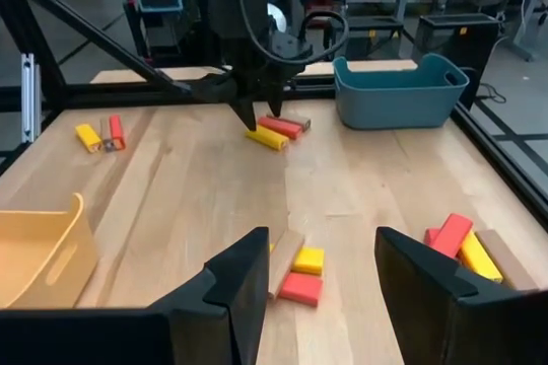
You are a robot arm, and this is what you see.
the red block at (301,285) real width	36 mm
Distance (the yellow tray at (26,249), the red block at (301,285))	315 mm
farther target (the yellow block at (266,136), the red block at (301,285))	the yellow block
